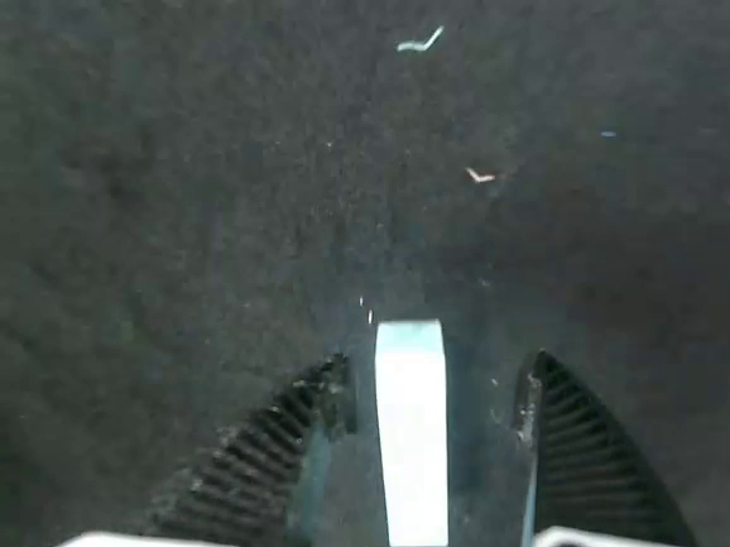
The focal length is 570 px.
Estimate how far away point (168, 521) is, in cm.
8.5
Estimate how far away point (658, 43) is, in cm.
12.1
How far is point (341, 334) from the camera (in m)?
0.151
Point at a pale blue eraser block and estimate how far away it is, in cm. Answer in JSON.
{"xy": [412, 428], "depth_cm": 14.4}
